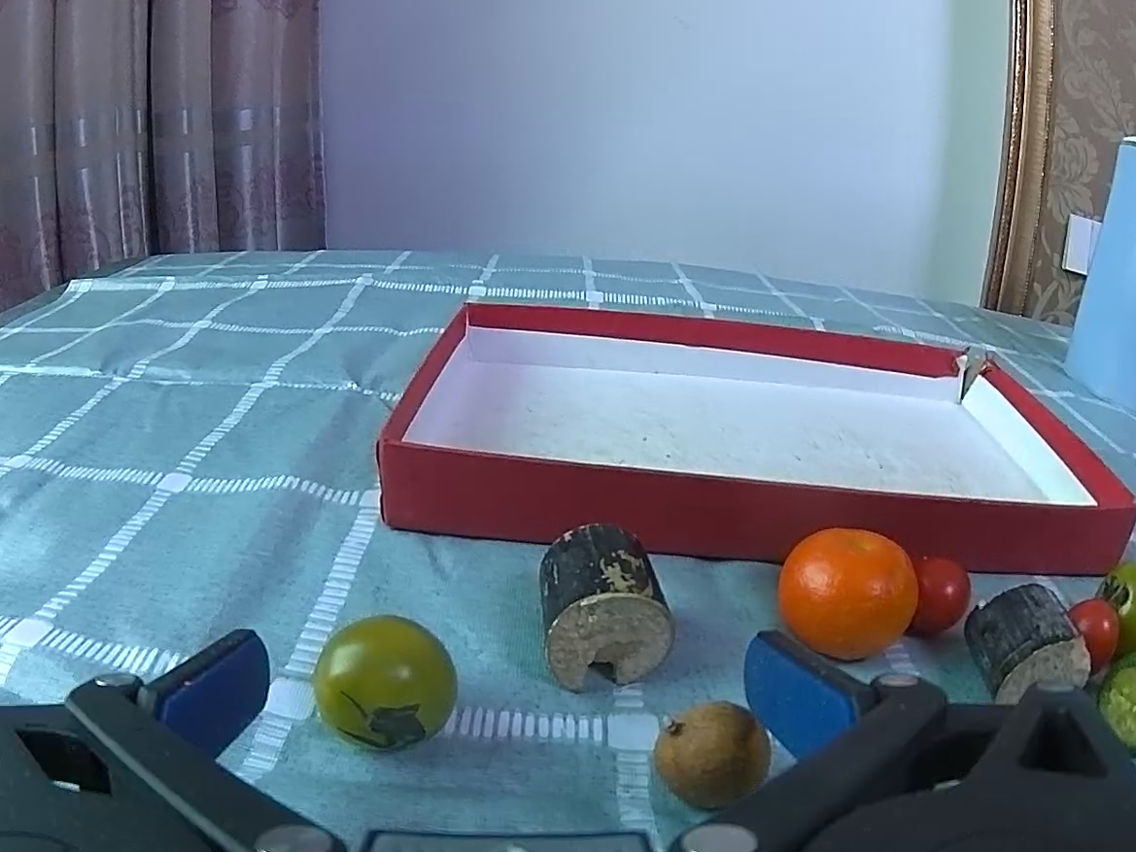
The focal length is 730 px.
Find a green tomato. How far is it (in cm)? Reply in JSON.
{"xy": [386, 682], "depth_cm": 15.4}
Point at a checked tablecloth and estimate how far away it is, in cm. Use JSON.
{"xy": [73, 429], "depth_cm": 31.0}
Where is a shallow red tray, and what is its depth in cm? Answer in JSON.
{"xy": [743, 517], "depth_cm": 22.8}
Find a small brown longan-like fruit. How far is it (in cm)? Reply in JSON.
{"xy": [711, 755], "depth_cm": 14.2}
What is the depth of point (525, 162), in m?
1.175
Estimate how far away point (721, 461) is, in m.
0.304
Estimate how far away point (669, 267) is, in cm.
66.6
